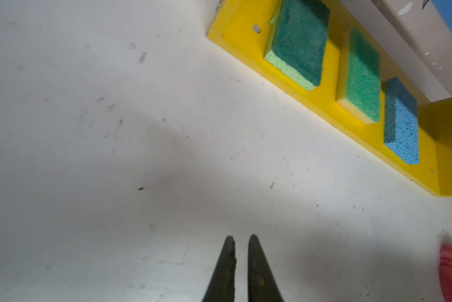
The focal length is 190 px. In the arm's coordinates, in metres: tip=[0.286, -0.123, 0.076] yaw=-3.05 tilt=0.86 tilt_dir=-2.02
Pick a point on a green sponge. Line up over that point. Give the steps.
Green sponge: pixel (297, 41)
Spot straight below the gripper: (197, 221)
Gap right in the image ~ 0.089 m
Gap up in the image ~ 0.166 m
Image right, in the arm's axes = (cos(yaw), sin(yaw)) = (cos(-3.05), sin(-3.05)) = (-0.996, -0.091)
Image up, in the arm's axes = (-sin(yaw), cos(yaw)) = (0.091, -0.996)
Move = gap right * image right + gap up * image up = 0.089 * (-0.996, -0.091) + 0.166 * (0.091, -0.996) = (-0.074, -0.173) m
New position = tip + move = (0.286, -0.123) + (-0.074, -0.173) = (0.212, -0.296) m
Length of the move = sqrt((-0.074)**2 + (-0.173)**2) = 0.188 m
Lined up to begin with (within 0.02 m)? 0.188 >= 0.02, so no
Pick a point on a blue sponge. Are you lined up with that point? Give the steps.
Blue sponge: pixel (400, 101)
Spot straight below the gripper: (197, 221)
Gap right in the image ~ 0.327 m
Gap up in the image ~ 0.152 m
Image right, in the arm's axes = (cos(yaw), sin(yaw)) = (cos(-3.05), sin(-3.05)) = (-0.996, -0.091)
Image up, in the arm's axes = (-sin(yaw), cos(yaw)) = (0.091, -0.996)
Move = gap right * image right + gap up * image up = 0.327 * (-0.996, -0.091) + 0.152 * (0.091, -0.996) = (-0.312, -0.181) m
New position = tip + move = (0.286, -0.123) + (-0.312, -0.181) = (-0.026, -0.304) m
Length of the move = sqrt((-0.312)**2 + (-0.181)**2) = 0.361 m
Lined up (within 0.02 m)? 0.361 >= 0.02, so no
